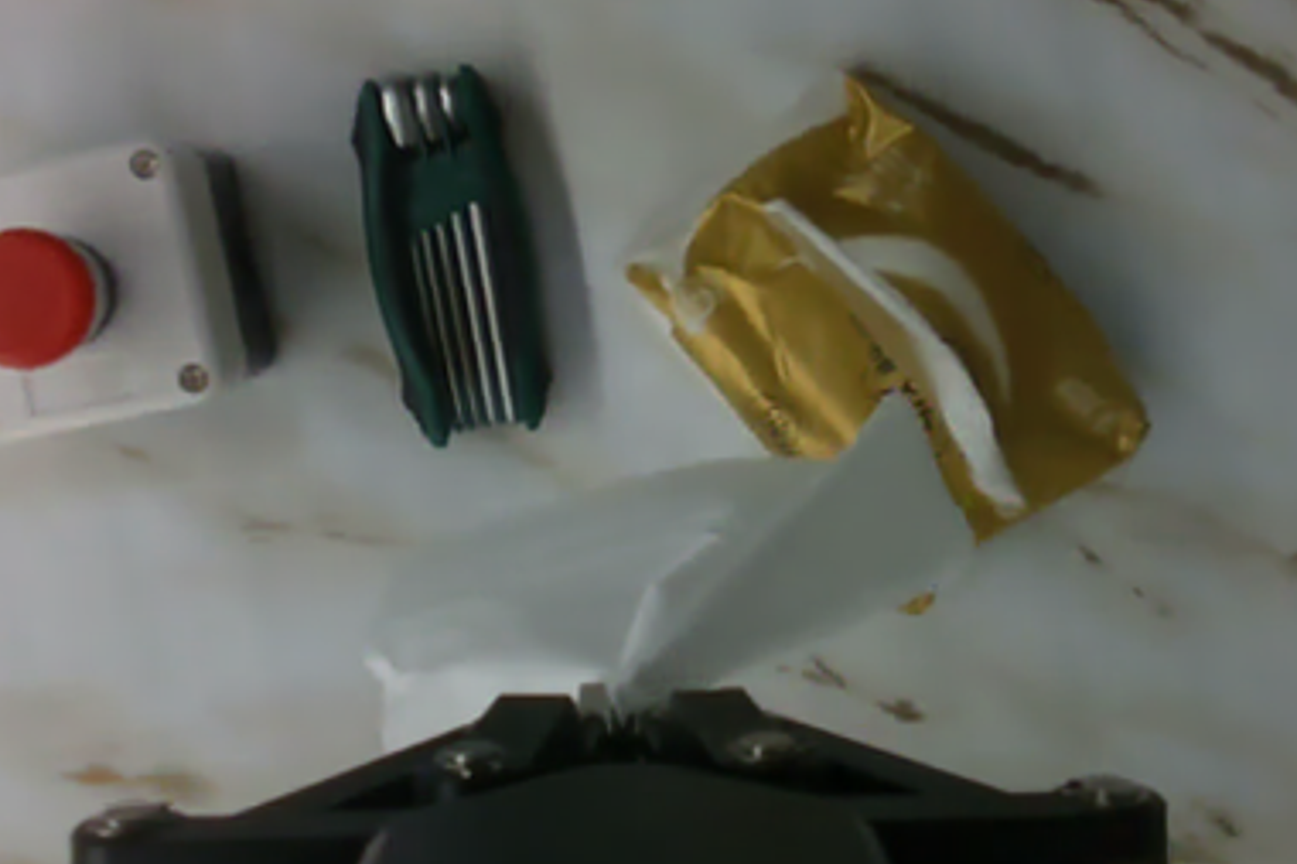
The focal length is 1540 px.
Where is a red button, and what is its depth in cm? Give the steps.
Pixel: (29, 288)
Edge pixels: (27, 230), (27, 370)
Size in the image = 370 - 230 = 140 px
Actual size ≈ 3.4 cm
Distance = focal length · actual size / size in the image = 1540 · 3.4 / 140 = 37.4 cm
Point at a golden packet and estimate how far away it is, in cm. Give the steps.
Pixel: (848, 285)
Edge pixels: (744, 168), (1037, 506)
Size in the image = √((1037 - 744)² + (506 - 168)²) = 447 px
Actual size ≈ 12.3 cm
Distance = focal length · actual size / size in the image = 1540 · 12.3 / 447 = 42.4 cm
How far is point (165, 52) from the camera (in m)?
0.47
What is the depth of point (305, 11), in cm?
46.8
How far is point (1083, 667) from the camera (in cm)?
48.3
